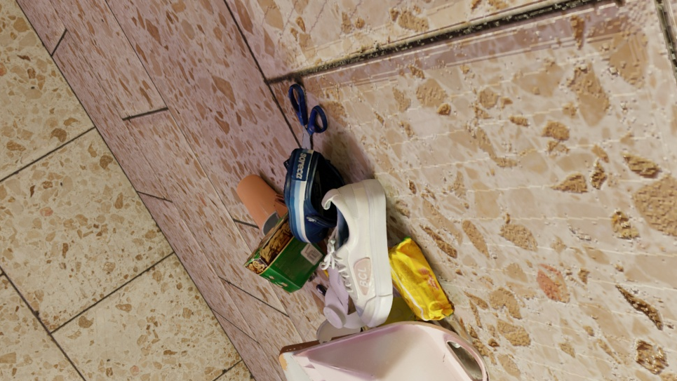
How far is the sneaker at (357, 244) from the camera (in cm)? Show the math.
Edges: (351, 183), (360, 327)
Real size parallel to the image plane ≈ 21.0 cm
Size in pixels = √((360 − 351)² + (327 − 183)²) = 144 px
Focal length ≈ 640 px
Depth = focal length × real size / size in pixels = 640 × 21.0 / 144 = 93.3 cm
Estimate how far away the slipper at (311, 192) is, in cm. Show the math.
Edges: (314, 150), (312, 243)
Real size parallel to the image plane ≈ 14.4 cm
Size in pixels = √((314 − 312)² + (243 − 150)²) = 93 px
Depth = focal length × real size / size in pixels = 640 × 14.4 / 93 = 99.1 cm
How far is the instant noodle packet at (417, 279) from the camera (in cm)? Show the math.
Edges: (395, 245), (438, 320)
Real size parallel to the image plane ≈ 12.6 cm
Size in pixels = √((438 − 395)² + (320 − 245)²) = 86 px
Depth = focal length × real size / size in pixels = 640 × 12.6 / 86 = 93.8 cm
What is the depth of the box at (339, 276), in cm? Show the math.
Edges: (334, 229), (346, 314)
Real size parallel to the image plane ≈ 14.7 cm
Size in pixels = √((346 − 334)² + (314 − 229)²) = 86 px
Depth = focal length × real size / size in pixels = 640 × 14.7 / 86 = 109.4 cm
